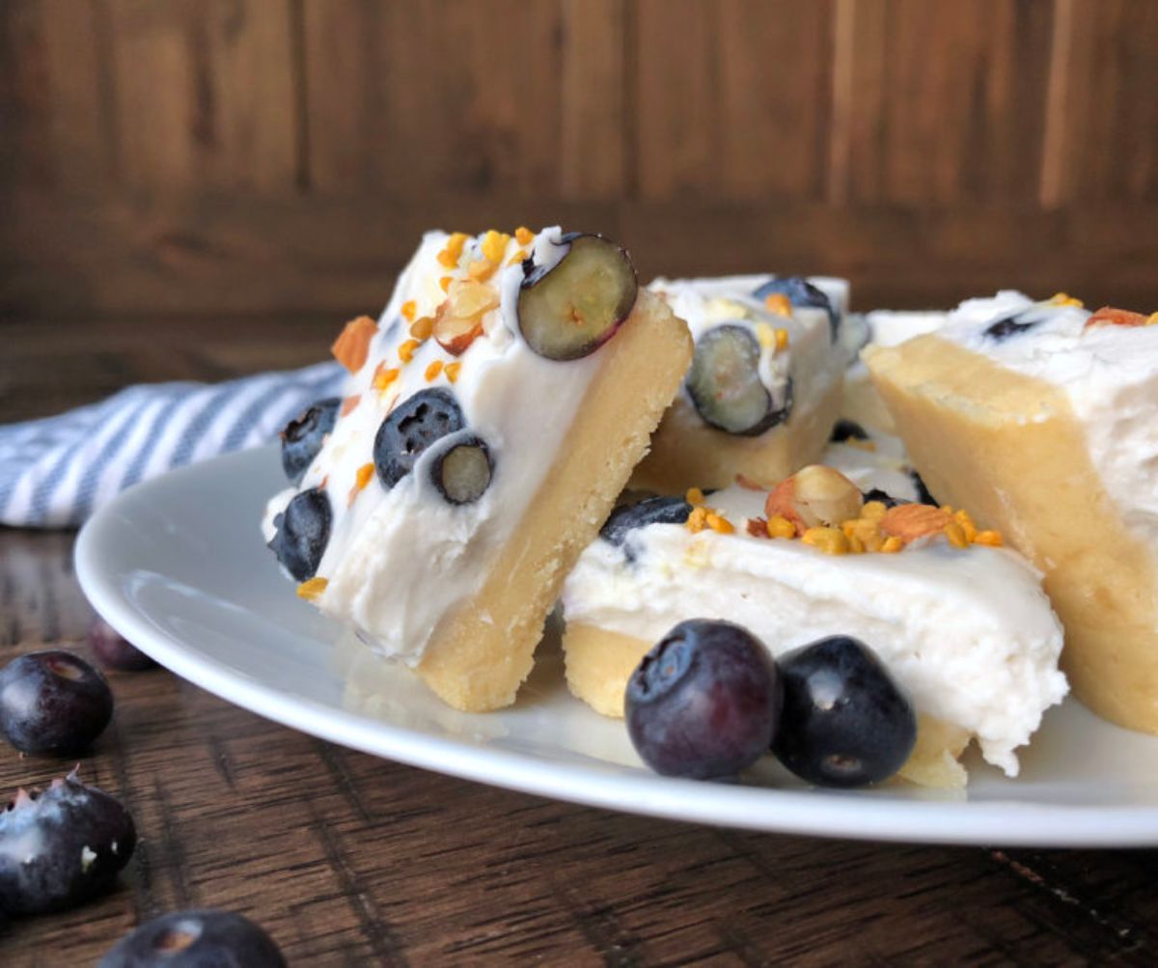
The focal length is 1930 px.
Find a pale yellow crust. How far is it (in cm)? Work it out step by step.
Position in the image: (561, 513)
Opposite edges: (453, 705), (672, 315)
Apparent size = sqrt((672 - 453)**2 + (705 - 315)**2) = 447 px
Real size ~ 4.9 cm
Depth = focal length * real size / apparent size = 1930 * 4.9 / 447 = 21.2 cm
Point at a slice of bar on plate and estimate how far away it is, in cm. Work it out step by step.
Position in the image: (830, 591)
Opposite edges: (584, 556), (1060, 649)
Apparent size = sqrt((1060 - 584)**2 + (649 - 556)**2) = 485 px
Real size ~ 4.9 cm
Depth = focal length * real size / apparent size = 1930 * 4.9 / 485 = 19.5 cm
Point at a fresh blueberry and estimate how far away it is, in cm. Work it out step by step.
Position in the image: (703, 701)
Opposite edges: (658, 772), (748, 632)
Apparent size = sqrt((748 - 658)**2 + (772 - 632)**2) = 166 px
Real size ~ 1.5 cm
Depth = focal length * real size / apparent size = 1930 * 1.5 / 166 = 17.4 cm
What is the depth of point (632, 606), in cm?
20.3
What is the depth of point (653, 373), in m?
0.212
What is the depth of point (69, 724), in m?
0.207
